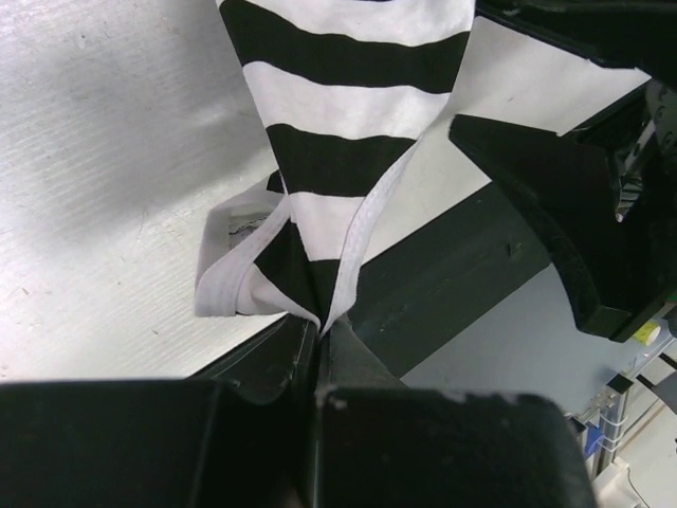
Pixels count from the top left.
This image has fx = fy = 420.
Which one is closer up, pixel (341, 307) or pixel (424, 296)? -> pixel (341, 307)
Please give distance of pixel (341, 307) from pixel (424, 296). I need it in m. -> roughly 0.233 m
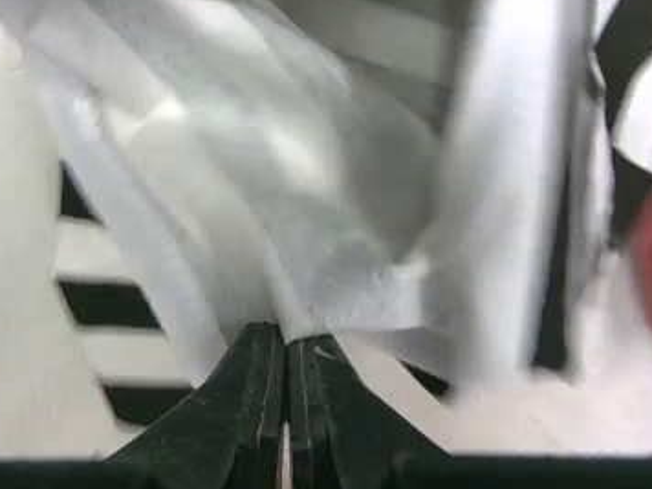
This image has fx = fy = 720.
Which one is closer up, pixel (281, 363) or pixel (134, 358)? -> pixel (281, 363)
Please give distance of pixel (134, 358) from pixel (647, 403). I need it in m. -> roughly 0.230 m
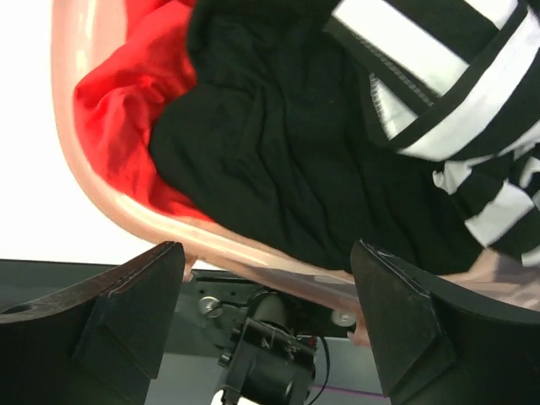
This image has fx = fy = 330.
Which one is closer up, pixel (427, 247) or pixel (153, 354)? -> pixel (153, 354)
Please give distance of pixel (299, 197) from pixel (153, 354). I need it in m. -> roughly 0.173 m
